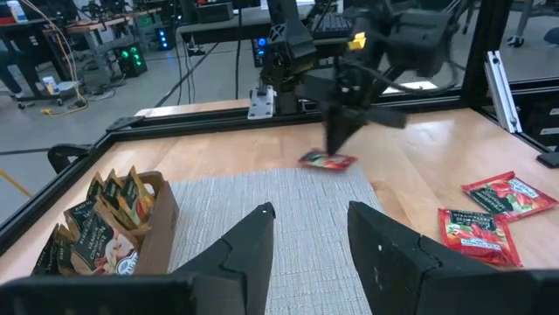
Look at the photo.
point <341, 290> camera distance (meters): 0.255
depth reading for point <68, 177> (meters): 0.451
point <317, 76>/point <376, 269> closer to camera: point <376, 269>
depth at point <394, 160> (meters): 0.422
camera depth of point <413, 50> (meters): 0.336
point <341, 290>–point <317, 76> distance (meters): 0.259
point <431, 205> z-depth (meters): 0.337
